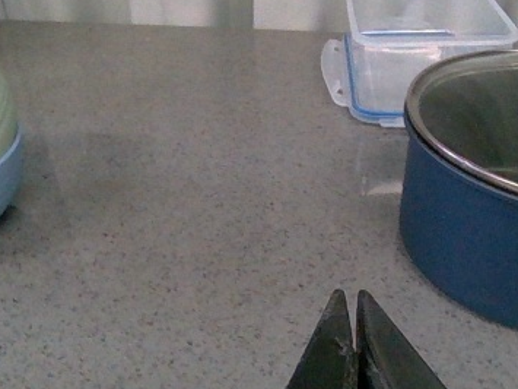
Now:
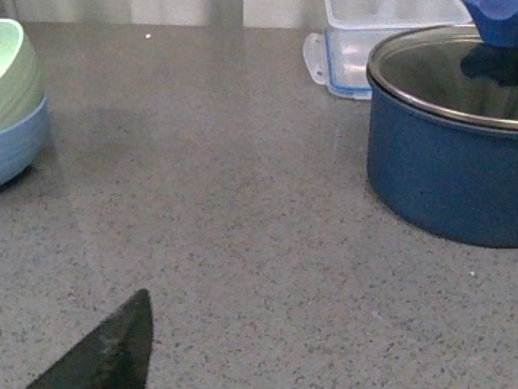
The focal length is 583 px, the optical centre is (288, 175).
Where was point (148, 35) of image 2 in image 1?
[147, 39]
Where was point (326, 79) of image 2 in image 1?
[347, 99]
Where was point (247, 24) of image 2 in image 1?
[257, 25]
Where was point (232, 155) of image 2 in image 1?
[240, 200]
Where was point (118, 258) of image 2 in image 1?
[101, 346]
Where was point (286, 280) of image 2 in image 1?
hidden
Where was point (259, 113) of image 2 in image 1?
[270, 142]
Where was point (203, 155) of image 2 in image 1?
[206, 199]
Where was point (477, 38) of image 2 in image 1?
out of view
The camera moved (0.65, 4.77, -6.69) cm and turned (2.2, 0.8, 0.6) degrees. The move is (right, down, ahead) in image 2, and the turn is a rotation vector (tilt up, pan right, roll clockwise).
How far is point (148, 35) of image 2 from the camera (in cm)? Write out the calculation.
In image 1: (147, 39)
Lens distortion: small
With the camera's turn undone = (147, 39) rotated by (-2.2, -0.8, -0.6) degrees = (138, 63)
Parallax in y = 63 - 35 = 28 px
Pixels from centre = 63 - 175 = -112 px
Depth = (focal length × move down - pixels from centre × move ahead) / parallax = (583 × 4.77 - (-112) × (-6.69)) / 28 = (2780.91 - 749.28) / 28 = 2031.63 / 28 = 72.6 cm
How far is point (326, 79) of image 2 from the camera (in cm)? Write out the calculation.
In image 1: (347, 99)
Lens distortion: small
With the camera's turn undone = (347, 99) rotated by (-2.2, -0.8, -0.6) degrees = (338, 121)
Parallax in y = 121 - 79 = 42 px
Pixels from centre = 121 - 175 = -54 px
Depth = (focal length × move down - pixels from centre × move ahead) / parallax = (583 × 4.77 - (-54) × (-6.69)) / 42 = (2780.91 - 361.26) / 42 = 2419.65 / 42 = 57.6 cm
